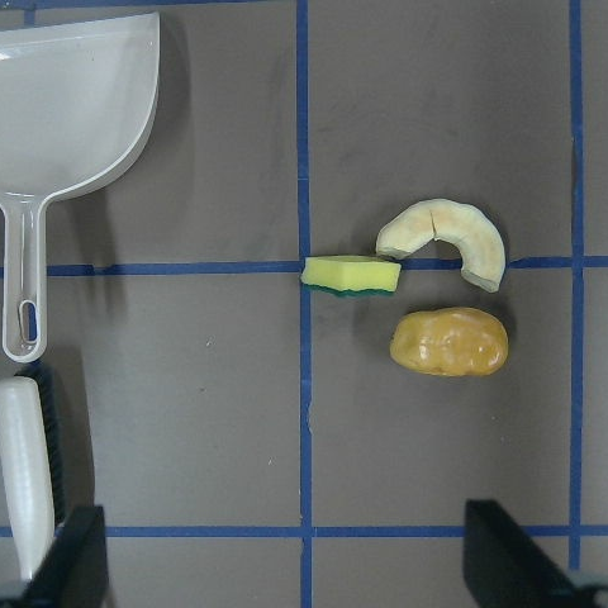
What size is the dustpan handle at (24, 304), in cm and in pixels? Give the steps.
True size: about 12.4 cm
Edge pixels: (24, 203), (24, 361)
Size in the image = 361 - 203 = 158 px
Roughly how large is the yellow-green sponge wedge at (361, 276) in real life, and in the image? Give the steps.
True size: about 8.0 cm
Edge pixels: (302, 276), (398, 276)
Size in the image = 398 - 302 = 96 px
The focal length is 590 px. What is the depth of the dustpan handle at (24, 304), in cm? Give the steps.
Depth = focal length * true size / size in the image = 590 * 12.4 / 158 = 46.3 cm
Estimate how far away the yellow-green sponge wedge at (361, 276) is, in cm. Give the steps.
Depth = focal length * true size / size in the image = 590 * 8.0 / 96 = 49.2 cm
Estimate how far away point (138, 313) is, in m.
0.531
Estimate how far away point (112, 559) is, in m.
0.539
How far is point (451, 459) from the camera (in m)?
0.525
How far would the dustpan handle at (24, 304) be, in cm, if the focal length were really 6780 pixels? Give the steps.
Depth = focal length * true size / size in the image = 6780 * 12.4 / 158 = 532.1 cm
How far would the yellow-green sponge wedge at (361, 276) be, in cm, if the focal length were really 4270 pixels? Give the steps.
Depth = focal length * true size / size in the image = 4270 * 8.0 / 96 = 355.8 cm
